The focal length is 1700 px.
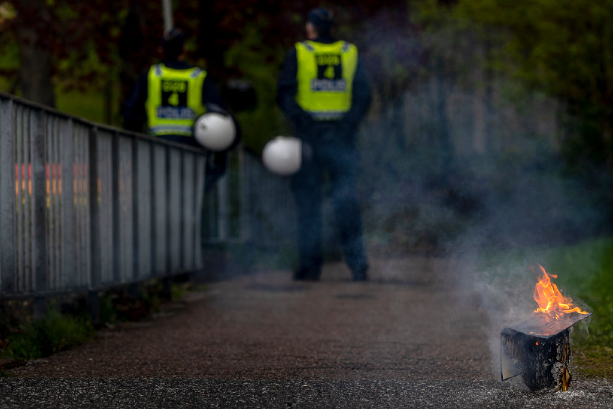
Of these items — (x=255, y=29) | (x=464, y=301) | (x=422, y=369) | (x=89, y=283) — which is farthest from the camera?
(x=255, y=29)

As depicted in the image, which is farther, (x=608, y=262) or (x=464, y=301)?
(x=608, y=262)

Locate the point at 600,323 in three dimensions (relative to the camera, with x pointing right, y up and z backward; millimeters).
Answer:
(1805, -730, -10461)

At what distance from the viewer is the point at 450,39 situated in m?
33.5

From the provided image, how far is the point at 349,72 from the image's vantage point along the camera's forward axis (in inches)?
618

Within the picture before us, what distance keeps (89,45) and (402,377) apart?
29.1 m

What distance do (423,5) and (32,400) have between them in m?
28.4

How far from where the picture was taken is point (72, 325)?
32.8 ft

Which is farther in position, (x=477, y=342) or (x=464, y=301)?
(x=464, y=301)

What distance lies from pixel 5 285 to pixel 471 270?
6971 mm

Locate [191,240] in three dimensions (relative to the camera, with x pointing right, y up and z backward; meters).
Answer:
(-1.02, -0.32, -15.12)

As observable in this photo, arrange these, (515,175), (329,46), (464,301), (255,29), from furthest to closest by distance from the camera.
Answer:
(255,29) → (515,175) → (329,46) → (464,301)

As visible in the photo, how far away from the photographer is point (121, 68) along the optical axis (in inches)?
1088

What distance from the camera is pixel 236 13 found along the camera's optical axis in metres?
26.2

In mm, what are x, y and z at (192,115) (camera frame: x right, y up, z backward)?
(-1072, 839, -16016)

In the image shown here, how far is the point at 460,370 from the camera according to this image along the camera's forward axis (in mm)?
8133

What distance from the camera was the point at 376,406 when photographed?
6.73 m

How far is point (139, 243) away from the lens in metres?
12.6

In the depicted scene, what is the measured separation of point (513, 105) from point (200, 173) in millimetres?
21043

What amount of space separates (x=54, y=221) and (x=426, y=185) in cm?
1922

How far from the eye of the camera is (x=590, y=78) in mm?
35437

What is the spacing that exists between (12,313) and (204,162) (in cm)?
630
